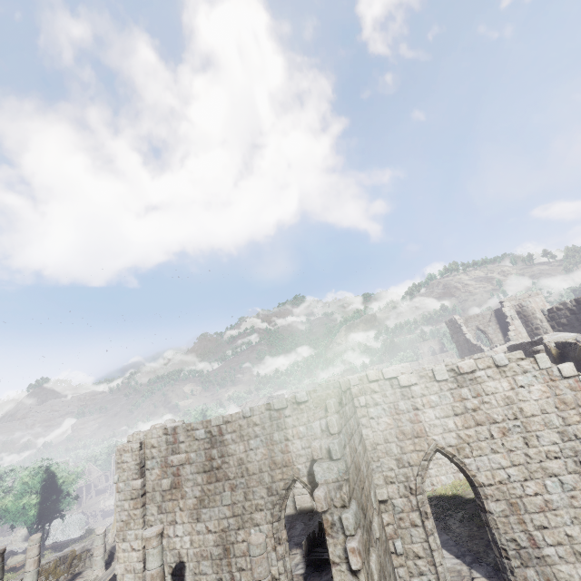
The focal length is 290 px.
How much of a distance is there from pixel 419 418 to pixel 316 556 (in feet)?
27.0

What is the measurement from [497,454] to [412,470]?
107 inches

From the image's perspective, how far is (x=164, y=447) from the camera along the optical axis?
12836 mm

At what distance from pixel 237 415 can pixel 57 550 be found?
35.4m

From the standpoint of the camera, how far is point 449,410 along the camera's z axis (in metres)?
10.0

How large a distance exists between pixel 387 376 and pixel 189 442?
887 centimetres

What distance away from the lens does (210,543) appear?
11195 millimetres

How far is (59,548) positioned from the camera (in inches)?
1203

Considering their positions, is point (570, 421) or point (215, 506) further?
point (215, 506)

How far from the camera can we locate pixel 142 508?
1213 cm

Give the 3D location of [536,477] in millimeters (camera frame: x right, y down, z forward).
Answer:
(7550, 5742, 8898)

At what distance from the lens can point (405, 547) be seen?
30.7 ft

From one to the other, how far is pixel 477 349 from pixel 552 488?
2102 cm

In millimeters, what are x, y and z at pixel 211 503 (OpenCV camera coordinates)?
(-3177, 8513, 11617)

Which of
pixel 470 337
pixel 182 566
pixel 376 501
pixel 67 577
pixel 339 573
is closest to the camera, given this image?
pixel 339 573

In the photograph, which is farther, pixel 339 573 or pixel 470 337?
pixel 470 337

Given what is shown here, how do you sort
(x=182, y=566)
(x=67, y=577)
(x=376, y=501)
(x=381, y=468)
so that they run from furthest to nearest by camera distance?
(x=67, y=577) → (x=182, y=566) → (x=381, y=468) → (x=376, y=501)

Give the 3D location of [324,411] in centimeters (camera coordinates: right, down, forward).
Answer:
(91, 324, 776)

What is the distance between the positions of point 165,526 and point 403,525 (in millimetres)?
9301

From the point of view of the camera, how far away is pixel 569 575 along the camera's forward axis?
8164mm

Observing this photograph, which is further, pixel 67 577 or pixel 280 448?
pixel 67 577

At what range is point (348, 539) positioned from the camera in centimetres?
563

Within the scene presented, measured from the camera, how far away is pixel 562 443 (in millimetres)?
8922
